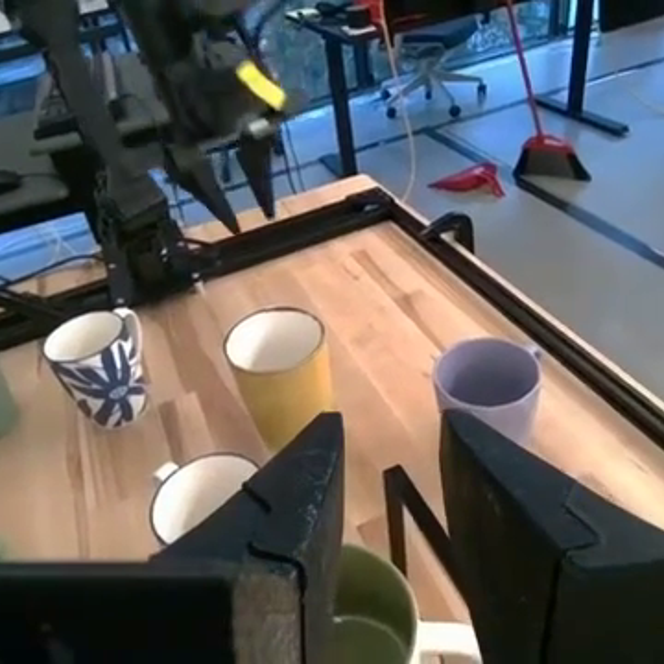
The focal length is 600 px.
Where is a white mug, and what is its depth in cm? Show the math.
Pixel: (200, 486)
Opposite edges: (150, 519), (231, 454)
Span in the image = √((231 - 150)² + (519 - 454)²) = 104 px
Physical span ≈ 7.2 cm
Depth = focal length · physical span / span in the image = 600 · 7.2 / 104 = 41.5 cm
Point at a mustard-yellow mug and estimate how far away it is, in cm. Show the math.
Pixel: (277, 351)
Opposite edges: (241, 391), (327, 357)
Span in the image = √((327 - 241)² + (391 - 357)²) = 92 px
Physical span ≈ 8.1 cm
Depth = focal length · physical span / span in the image = 600 · 8.1 / 92 = 52.8 cm
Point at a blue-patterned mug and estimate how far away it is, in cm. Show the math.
Pixel: (93, 349)
Opposite edges: (89, 314), (102, 424)
Span in the image = √((102 - 89)² + (424 - 314)²) = 111 px
Physical span ≈ 11.7 cm
Depth = focal length · physical span / span in the image = 600 · 11.7 / 111 = 63.2 cm
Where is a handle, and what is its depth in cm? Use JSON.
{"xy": [438, 635], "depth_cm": 30.9}
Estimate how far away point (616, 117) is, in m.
3.35
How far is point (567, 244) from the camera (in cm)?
243.0
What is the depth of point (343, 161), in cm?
306.8
